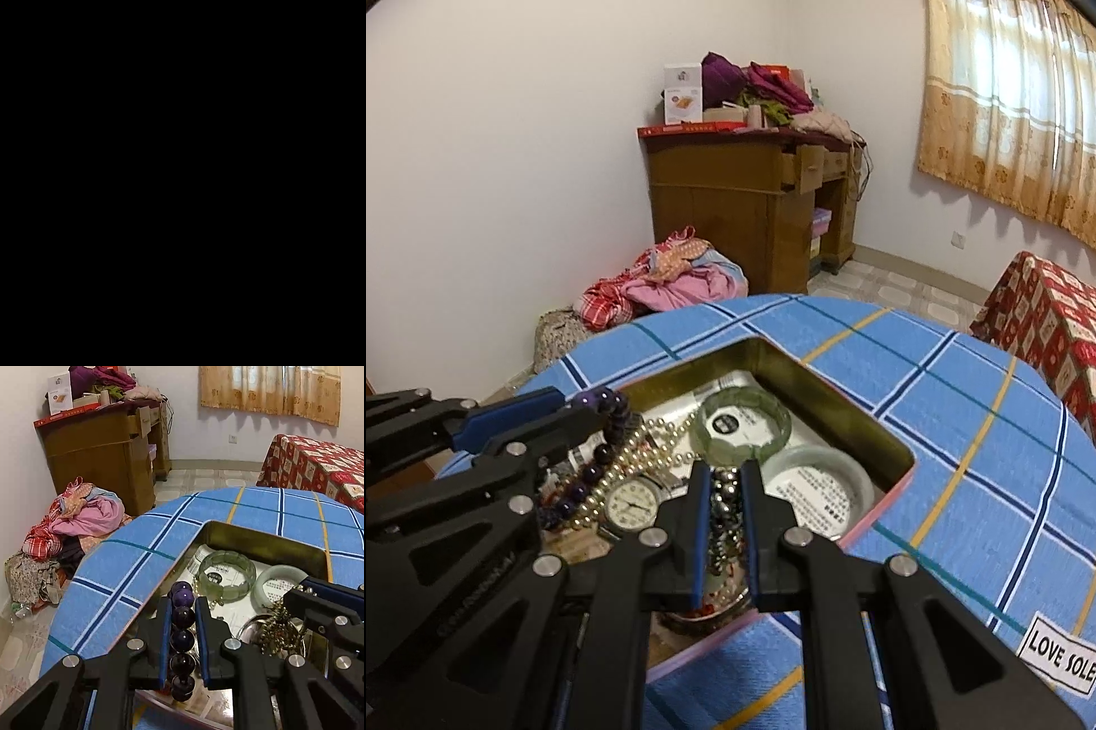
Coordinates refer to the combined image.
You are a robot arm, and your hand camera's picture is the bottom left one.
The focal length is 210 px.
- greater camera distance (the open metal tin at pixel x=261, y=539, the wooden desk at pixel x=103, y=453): The wooden desk
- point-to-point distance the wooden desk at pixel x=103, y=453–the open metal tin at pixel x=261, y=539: 1065mm
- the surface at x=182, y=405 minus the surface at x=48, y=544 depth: 858mm
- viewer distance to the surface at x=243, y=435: 1905mm
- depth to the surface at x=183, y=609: 116mm
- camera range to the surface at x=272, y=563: 240mm
